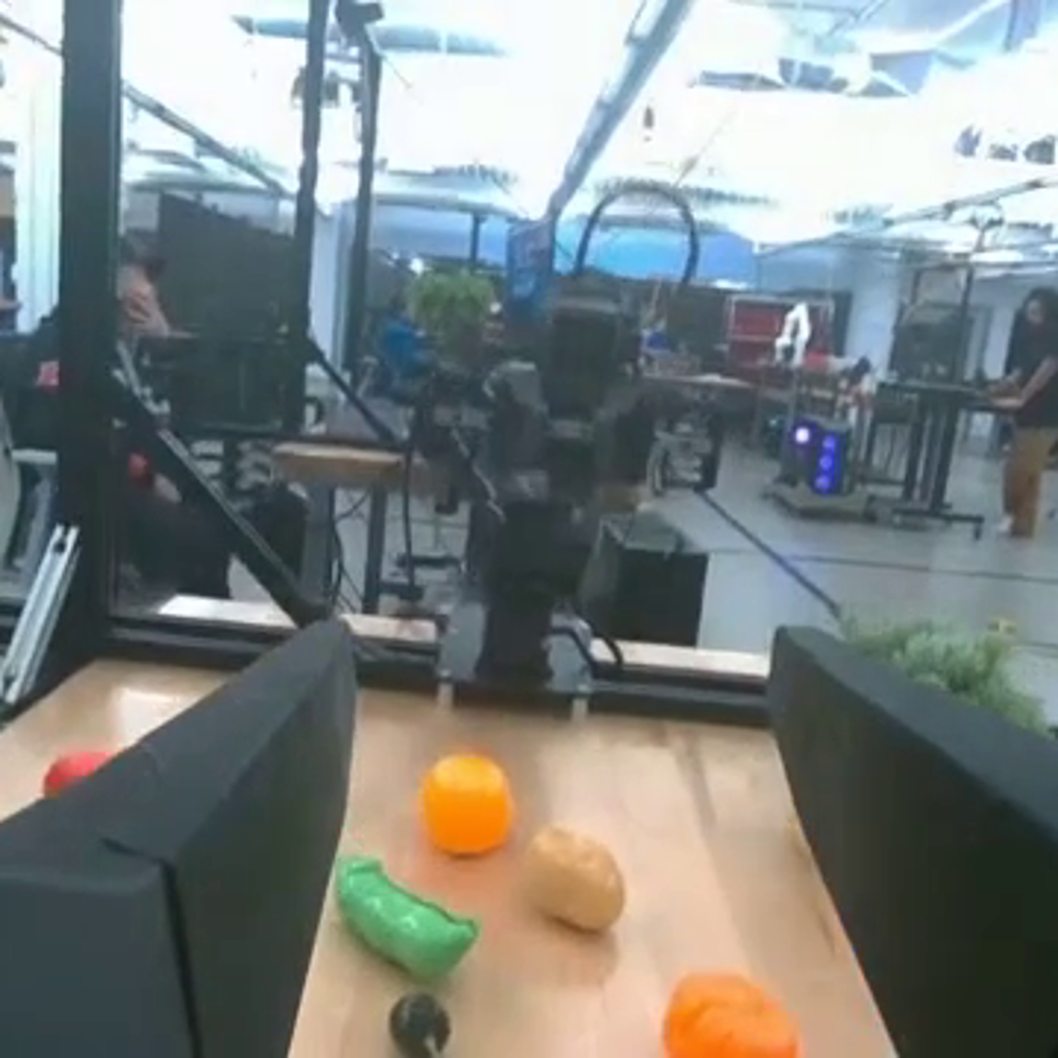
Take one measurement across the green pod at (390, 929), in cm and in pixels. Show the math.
Physical span ≈ 3.2 cm
Endpoints: (376, 953), (413, 892)
Span in the image = √((413 − 376)² + (953 − 892)²) = 71 px
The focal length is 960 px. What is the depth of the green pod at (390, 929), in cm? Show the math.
Distance from the camera = focal length × physical span ÷ span in the image = 960 × 3.2 ÷ 71 = 43.3 cm
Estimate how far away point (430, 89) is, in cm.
460.7
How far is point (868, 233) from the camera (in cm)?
488.4
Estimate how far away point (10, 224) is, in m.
4.79
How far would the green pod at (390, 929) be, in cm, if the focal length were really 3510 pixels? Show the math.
Distance from the camera = focal length × physical span ÷ span in the image = 3510 × 3.2 ÷ 71 = 158.2 cm
